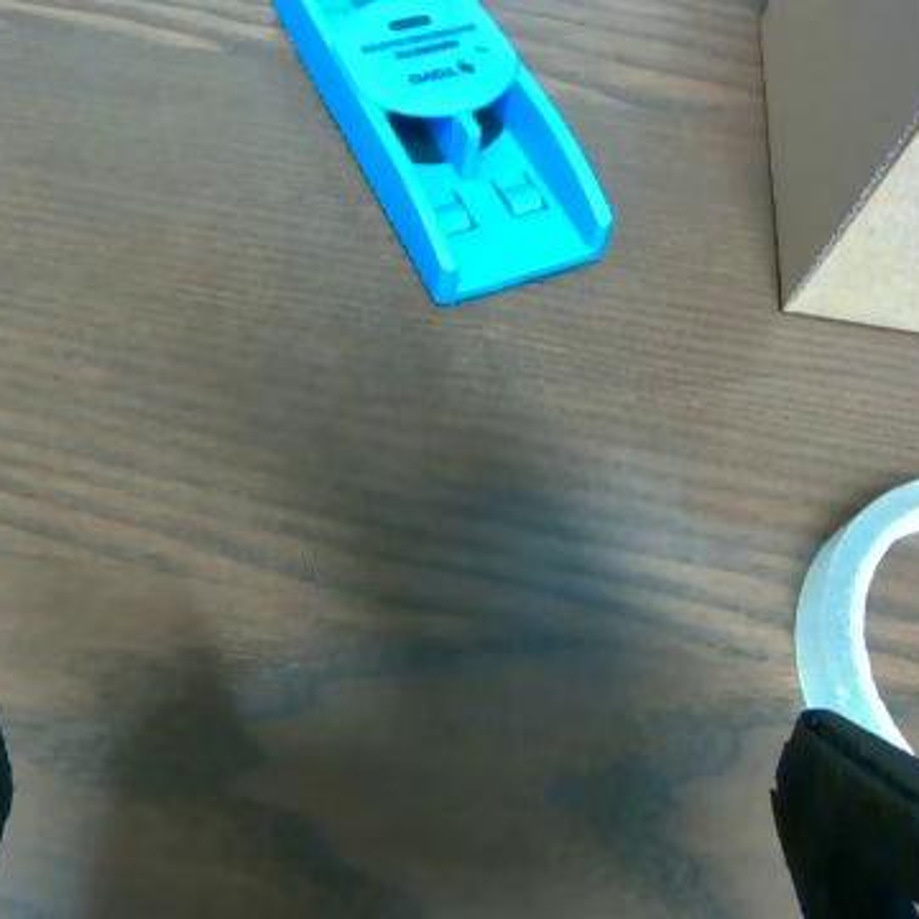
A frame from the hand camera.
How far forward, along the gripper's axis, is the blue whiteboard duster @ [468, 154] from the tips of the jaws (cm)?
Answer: 17.7 cm.
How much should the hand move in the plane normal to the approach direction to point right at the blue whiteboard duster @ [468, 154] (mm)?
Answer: Right 23 mm, then up 47 mm.
